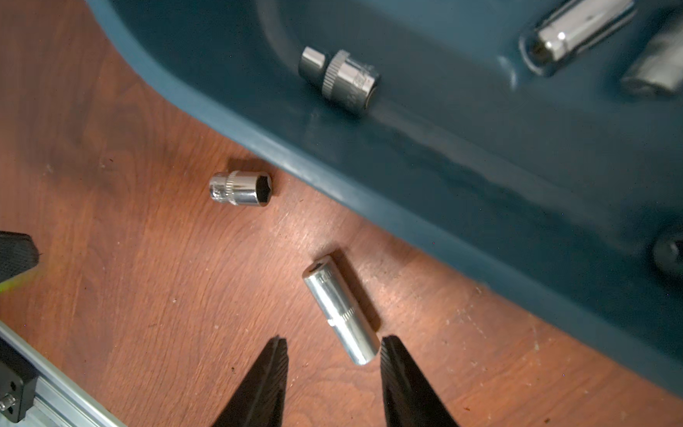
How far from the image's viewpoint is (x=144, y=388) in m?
0.197

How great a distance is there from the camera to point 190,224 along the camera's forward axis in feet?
0.479

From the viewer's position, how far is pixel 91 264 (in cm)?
17.4

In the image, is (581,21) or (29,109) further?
(29,109)

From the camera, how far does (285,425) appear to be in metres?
0.171

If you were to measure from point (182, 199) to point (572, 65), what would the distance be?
17.9cm

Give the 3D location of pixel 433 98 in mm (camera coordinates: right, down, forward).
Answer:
(35, -41, 98)

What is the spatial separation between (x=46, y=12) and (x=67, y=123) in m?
0.052

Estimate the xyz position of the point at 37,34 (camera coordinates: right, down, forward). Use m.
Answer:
(-0.163, -0.090, 0.135)

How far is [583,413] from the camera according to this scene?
122 millimetres

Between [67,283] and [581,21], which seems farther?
[67,283]

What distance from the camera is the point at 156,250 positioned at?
0.514ft

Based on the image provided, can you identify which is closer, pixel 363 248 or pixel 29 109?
pixel 363 248

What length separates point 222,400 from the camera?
0.587ft

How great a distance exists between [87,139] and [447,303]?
0.693ft

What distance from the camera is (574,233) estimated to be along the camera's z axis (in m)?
0.098

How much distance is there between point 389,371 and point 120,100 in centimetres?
17.6

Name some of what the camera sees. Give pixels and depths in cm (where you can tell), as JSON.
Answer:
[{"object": "long socket", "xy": [340, 311], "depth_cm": 12.0}, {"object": "desk", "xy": [137, 298], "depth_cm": 17.2}, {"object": "storage box", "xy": [458, 218]}]
